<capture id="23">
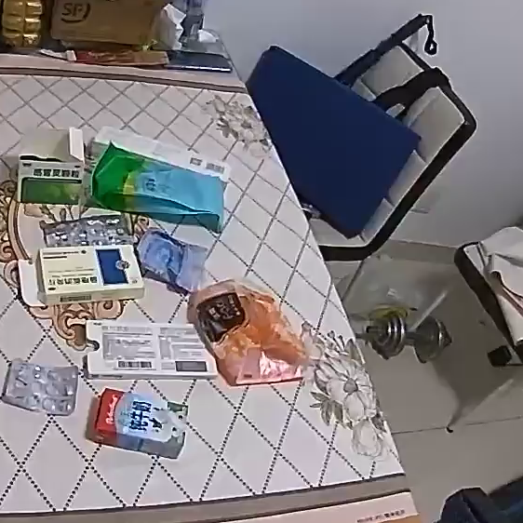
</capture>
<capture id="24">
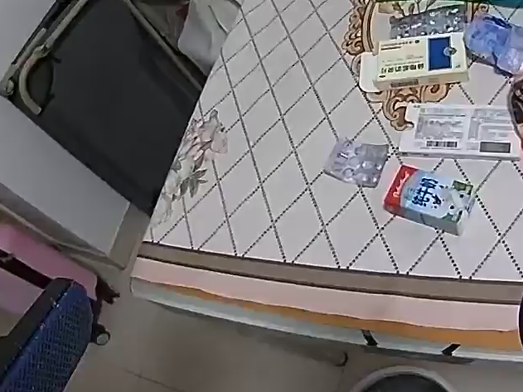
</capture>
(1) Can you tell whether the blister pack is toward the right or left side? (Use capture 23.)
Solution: Left.
